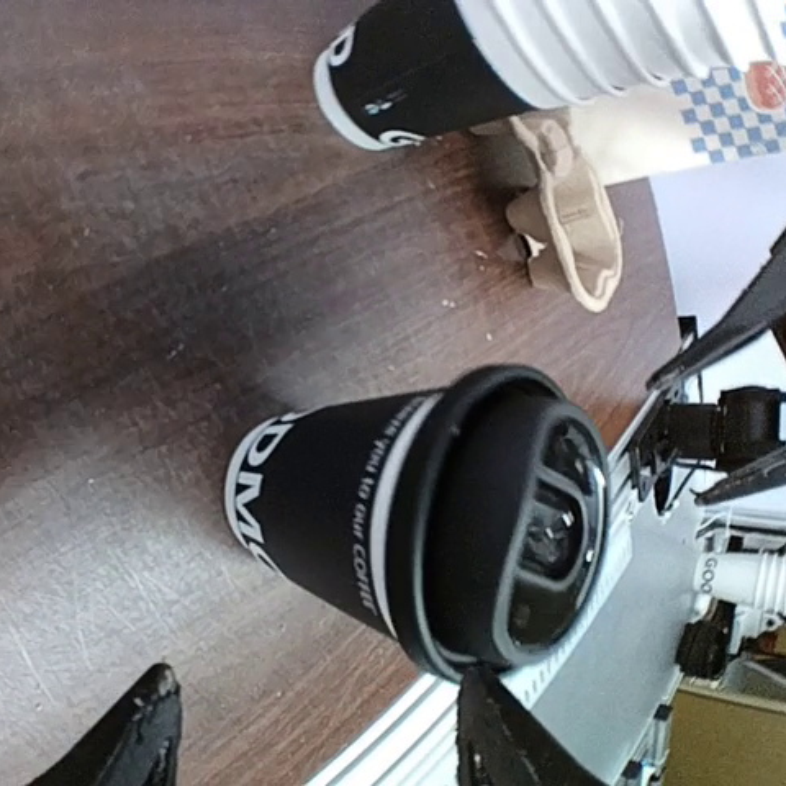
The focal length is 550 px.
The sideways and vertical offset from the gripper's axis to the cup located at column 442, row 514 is 2.7 cm to the right and 1.7 cm up.
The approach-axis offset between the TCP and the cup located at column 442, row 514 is 3.5 cm.
